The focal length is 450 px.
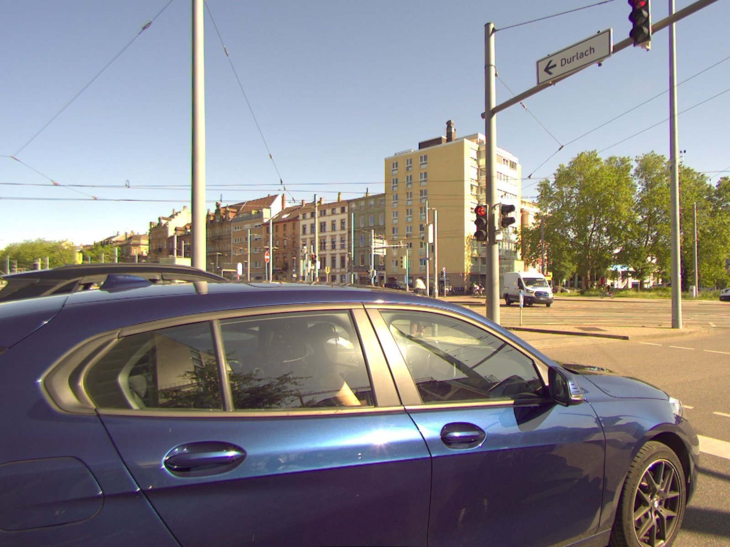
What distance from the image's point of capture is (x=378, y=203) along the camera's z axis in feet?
261

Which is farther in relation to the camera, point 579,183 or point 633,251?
point 579,183

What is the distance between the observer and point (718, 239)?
6332cm

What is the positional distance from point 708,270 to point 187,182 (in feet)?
264

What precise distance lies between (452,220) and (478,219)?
5989cm

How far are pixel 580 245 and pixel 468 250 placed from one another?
17.5 meters

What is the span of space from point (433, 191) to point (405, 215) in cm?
677

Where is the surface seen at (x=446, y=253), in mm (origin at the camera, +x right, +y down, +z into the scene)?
(12685, -2905, 69445)

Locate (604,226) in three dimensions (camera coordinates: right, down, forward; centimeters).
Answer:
(3680, -692, 6855)

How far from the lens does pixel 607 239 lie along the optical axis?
215ft

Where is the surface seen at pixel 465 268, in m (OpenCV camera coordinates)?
(15.46, -0.66, 68.42)

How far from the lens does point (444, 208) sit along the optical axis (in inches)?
2750

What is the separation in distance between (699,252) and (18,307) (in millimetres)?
77877

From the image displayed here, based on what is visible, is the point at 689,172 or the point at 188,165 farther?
the point at 689,172

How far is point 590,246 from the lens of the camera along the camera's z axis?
6181 centimetres

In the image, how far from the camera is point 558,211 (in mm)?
65575

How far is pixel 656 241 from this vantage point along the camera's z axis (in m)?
61.5

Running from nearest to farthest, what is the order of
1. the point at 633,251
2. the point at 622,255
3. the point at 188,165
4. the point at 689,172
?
the point at 188,165, the point at 633,251, the point at 622,255, the point at 689,172

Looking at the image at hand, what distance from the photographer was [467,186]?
69295mm

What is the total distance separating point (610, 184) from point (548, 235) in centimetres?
1017

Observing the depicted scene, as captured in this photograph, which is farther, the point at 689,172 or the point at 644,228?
the point at 689,172

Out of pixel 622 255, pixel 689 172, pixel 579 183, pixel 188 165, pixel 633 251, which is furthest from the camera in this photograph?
pixel 689 172

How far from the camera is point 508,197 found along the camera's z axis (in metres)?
76.9
